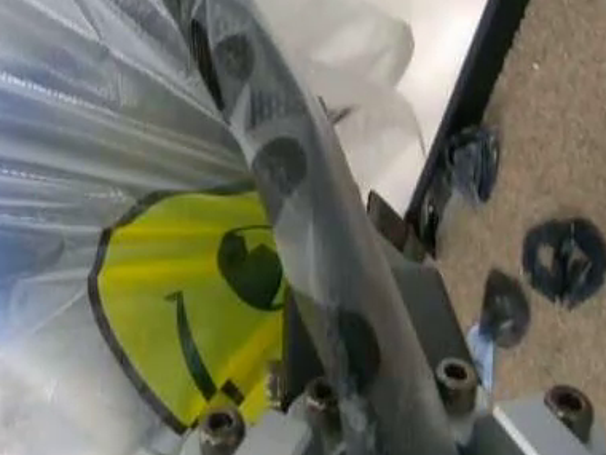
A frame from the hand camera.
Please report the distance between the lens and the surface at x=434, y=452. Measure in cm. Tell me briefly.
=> The surface at x=434, y=452 appears at a camera distance of 8.7 cm.
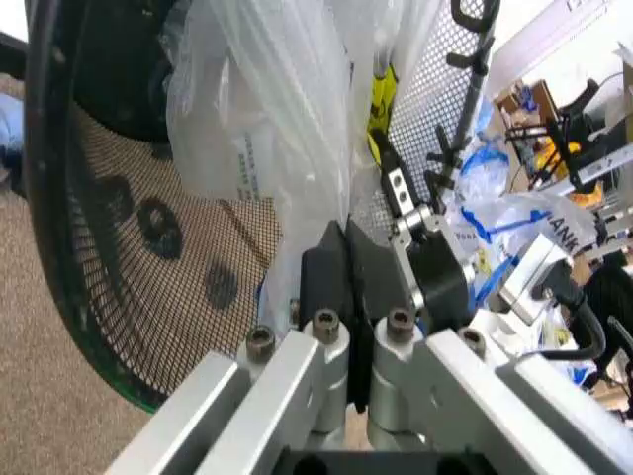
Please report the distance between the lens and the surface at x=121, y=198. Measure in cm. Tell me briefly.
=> The surface at x=121, y=198 appears at a camera distance of 48.3 cm.
